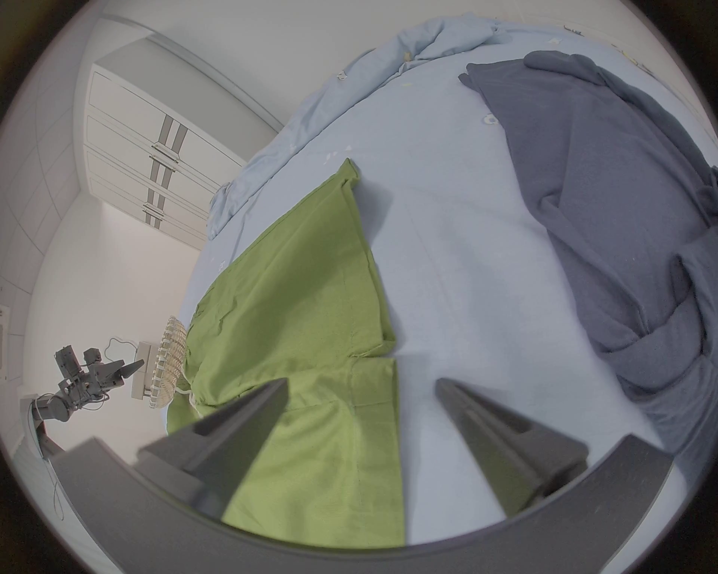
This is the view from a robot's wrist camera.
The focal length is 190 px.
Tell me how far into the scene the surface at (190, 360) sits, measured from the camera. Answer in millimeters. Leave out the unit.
293
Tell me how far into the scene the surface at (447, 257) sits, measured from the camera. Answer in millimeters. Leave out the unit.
107
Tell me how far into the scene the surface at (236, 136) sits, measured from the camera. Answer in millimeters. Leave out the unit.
902
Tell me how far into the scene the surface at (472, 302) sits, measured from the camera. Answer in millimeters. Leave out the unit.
90
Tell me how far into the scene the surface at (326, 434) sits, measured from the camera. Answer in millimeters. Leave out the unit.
100
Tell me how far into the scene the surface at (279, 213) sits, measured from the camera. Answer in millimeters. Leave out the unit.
299
